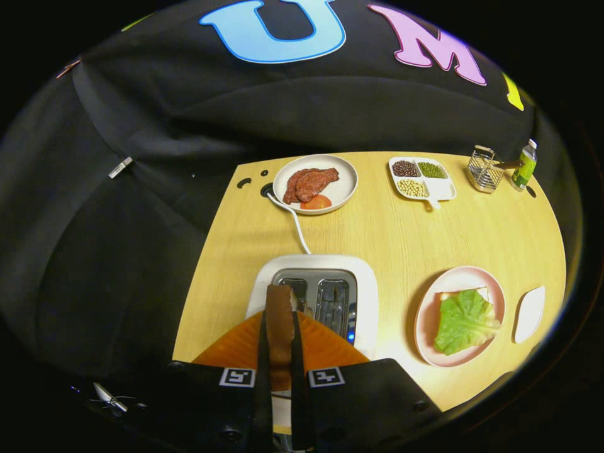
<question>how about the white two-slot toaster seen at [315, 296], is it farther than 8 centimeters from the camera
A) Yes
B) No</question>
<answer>A)</answer>
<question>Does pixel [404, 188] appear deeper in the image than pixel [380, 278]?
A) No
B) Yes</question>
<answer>B)</answer>
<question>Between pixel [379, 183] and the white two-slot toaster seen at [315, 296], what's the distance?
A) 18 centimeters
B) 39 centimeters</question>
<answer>B)</answer>
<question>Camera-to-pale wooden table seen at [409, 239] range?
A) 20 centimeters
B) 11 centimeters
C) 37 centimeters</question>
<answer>C)</answer>
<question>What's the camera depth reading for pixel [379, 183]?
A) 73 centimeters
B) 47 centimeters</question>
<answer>B)</answer>
